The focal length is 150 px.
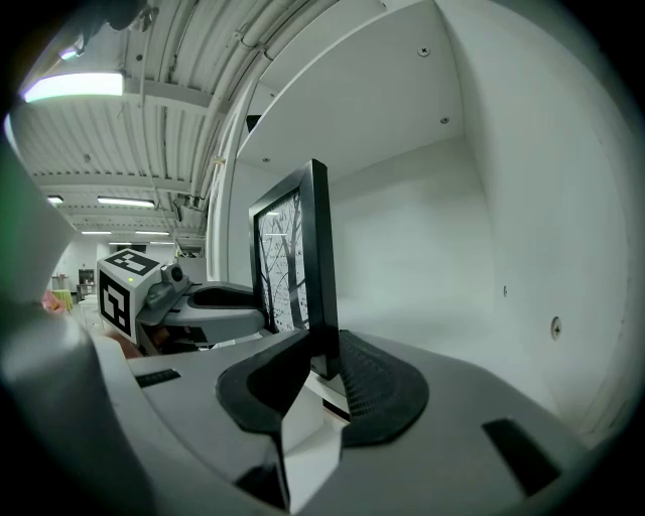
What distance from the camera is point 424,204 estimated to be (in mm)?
239

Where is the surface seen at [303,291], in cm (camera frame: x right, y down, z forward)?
(-1.4, 2.6, 11.0)

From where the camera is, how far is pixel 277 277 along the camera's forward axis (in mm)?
127

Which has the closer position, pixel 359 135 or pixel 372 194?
pixel 359 135

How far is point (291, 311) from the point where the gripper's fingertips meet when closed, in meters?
0.024

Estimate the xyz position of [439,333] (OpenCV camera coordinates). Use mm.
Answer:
(212, 140, 217)

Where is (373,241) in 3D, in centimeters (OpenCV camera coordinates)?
(10.7, -3.1, 31.4)

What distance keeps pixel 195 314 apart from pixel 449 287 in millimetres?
354

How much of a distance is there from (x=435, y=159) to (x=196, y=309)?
42.2 cm

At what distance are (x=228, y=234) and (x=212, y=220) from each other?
10.04 inches

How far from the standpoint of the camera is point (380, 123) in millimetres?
188

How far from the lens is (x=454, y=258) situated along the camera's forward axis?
0.681ft

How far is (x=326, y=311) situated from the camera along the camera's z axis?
101mm

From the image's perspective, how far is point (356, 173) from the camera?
1.109ft

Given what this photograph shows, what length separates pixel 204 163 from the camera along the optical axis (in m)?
1.447

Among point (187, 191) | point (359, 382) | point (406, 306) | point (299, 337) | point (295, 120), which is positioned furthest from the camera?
point (187, 191)

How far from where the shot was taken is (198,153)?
1152 mm

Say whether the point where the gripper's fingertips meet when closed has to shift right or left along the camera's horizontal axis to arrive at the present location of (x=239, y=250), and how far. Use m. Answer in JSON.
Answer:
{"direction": "left", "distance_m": 0.155}

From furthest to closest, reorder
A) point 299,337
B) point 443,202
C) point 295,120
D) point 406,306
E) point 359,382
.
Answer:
point 406,306
point 443,202
point 295,120
point 299,337
point 359,382

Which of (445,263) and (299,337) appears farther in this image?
(445,263)

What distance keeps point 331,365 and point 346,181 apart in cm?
37.9

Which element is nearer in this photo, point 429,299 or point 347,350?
point 347,350

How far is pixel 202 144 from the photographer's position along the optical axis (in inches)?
41.48

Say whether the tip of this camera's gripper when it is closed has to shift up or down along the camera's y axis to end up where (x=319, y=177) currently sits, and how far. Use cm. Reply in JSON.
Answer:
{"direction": "up", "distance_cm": 11.0}

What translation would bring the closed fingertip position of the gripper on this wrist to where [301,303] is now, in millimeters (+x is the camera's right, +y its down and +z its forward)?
(-9, -17, 5)

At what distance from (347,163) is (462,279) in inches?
12.65

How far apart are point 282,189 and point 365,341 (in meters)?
0.126
